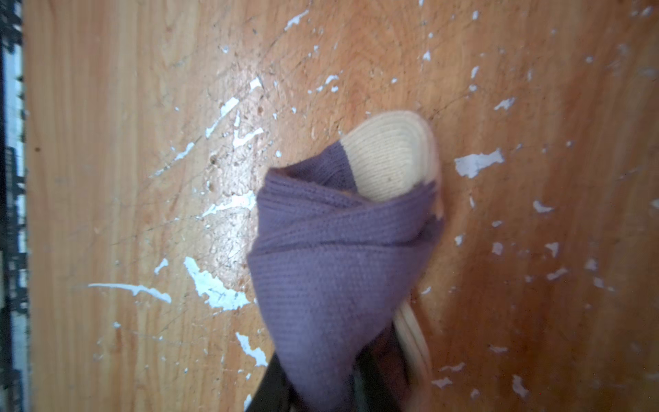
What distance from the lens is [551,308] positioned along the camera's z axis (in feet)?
0.341

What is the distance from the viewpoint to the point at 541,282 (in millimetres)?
103

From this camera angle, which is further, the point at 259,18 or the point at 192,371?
the point at 192,371

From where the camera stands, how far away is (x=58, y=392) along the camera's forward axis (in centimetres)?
14.0

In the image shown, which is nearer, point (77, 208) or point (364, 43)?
point (364, 43)

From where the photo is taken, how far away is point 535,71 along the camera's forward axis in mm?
95

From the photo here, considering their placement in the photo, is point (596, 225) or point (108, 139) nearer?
point (596, 225)

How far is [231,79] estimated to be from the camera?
10.9cm

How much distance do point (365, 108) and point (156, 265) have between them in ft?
0.429

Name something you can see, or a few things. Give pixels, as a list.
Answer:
- bundled purple sock (339, 256)

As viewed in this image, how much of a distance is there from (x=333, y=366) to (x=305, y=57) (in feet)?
0.365

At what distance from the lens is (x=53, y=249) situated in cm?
12.9

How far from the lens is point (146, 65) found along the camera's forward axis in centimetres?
11.3

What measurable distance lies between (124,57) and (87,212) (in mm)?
79

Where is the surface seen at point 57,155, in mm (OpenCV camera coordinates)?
(-140, -22, 123)

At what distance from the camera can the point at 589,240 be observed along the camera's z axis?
10.0 cm

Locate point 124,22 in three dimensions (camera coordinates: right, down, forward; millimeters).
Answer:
(-95, -80, 112)

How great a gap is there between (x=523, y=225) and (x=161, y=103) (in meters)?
0.176
